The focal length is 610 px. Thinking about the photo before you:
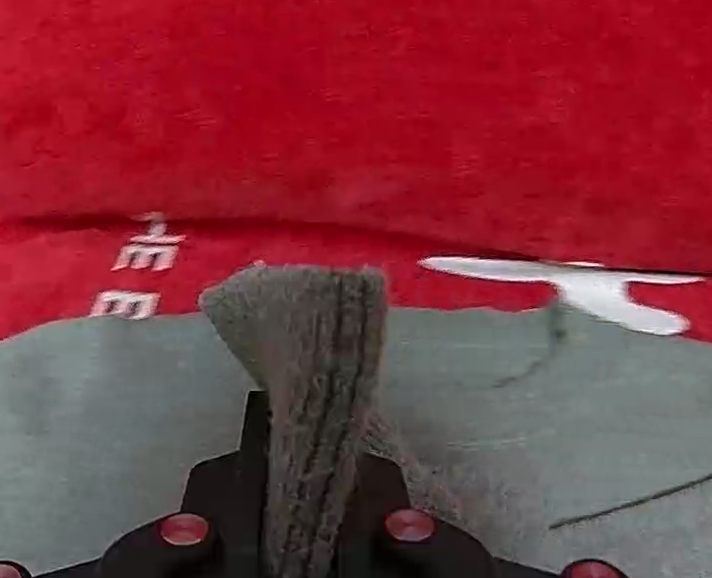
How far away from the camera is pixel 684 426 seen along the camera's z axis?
245 millimetres

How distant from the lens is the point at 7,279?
1.113ft

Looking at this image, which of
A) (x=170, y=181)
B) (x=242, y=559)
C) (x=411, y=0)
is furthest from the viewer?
(x=170, y=181)

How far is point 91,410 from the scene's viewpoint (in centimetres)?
24.2

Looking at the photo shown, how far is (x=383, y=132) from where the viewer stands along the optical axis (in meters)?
0.270

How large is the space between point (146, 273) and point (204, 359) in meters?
0.091

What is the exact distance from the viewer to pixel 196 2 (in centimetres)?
24.3

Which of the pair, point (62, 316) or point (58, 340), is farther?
point (62, 316)

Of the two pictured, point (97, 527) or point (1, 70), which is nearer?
point (97, 527)

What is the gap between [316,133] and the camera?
0.891 feet

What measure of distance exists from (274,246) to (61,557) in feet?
0.685

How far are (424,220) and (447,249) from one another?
38 millimetres

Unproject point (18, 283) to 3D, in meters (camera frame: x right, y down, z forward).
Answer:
(-0.207, -0.002, 0.332)

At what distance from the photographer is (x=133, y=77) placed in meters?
0.260

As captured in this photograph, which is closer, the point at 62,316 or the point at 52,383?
the point at 52,383

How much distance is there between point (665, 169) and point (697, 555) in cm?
17.6

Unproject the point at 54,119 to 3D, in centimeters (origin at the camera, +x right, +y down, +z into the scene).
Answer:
(-15.3, -8.7, 27.5)

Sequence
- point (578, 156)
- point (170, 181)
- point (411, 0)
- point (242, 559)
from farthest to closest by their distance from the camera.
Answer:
point (170, 181) > point (578, 156) > point (411, 0) > point (242, 559)

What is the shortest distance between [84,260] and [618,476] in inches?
12.35

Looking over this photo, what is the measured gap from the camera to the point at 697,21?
0.227 meters

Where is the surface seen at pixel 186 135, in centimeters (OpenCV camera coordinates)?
(-8.0, -7.3, 27.5)

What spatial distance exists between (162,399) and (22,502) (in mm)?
76

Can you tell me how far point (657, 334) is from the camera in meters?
0.286
